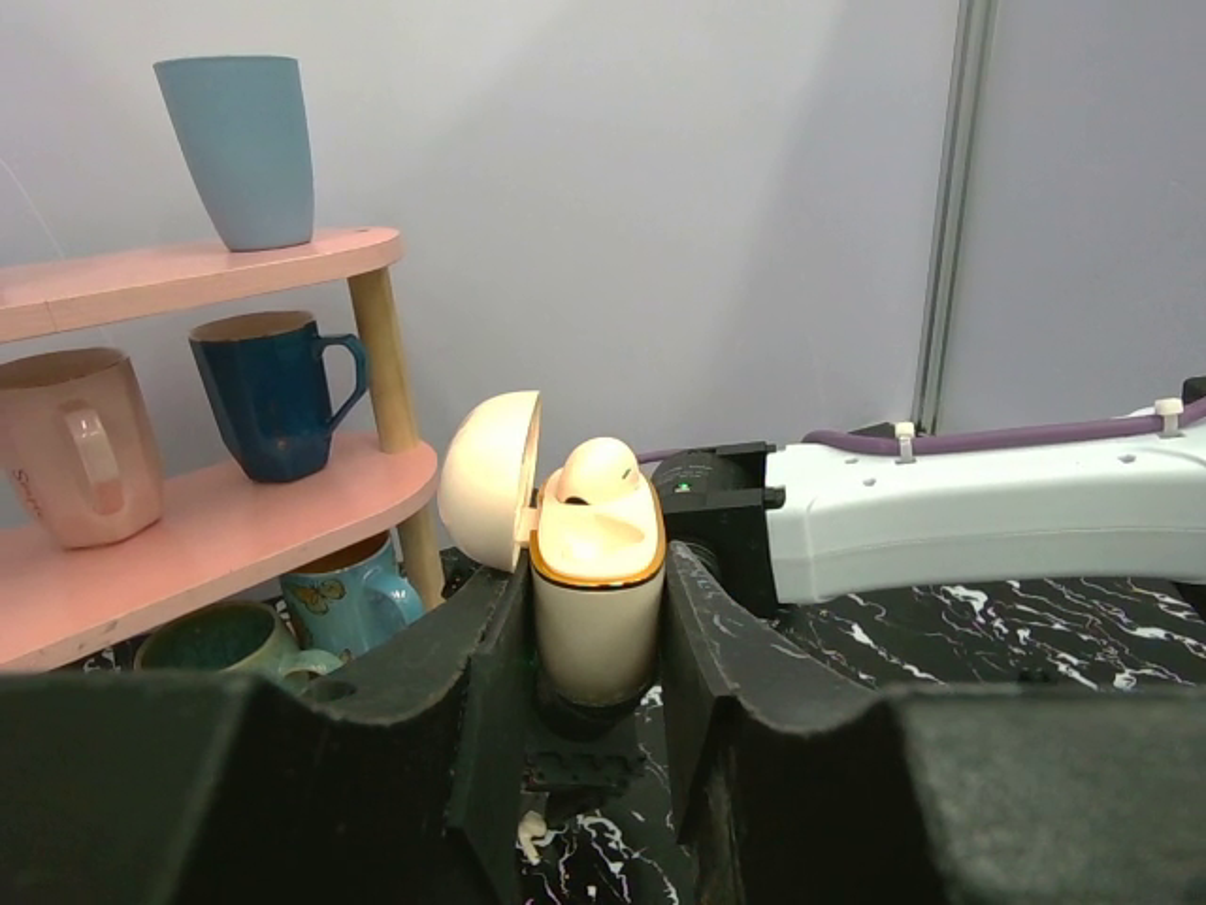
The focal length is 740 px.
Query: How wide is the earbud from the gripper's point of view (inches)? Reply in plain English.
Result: Approximately 0.5 inches.
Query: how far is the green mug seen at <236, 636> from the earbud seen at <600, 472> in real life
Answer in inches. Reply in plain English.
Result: That's roughly 19.4 inches.
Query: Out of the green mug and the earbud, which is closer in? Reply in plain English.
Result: Should be the earbud.
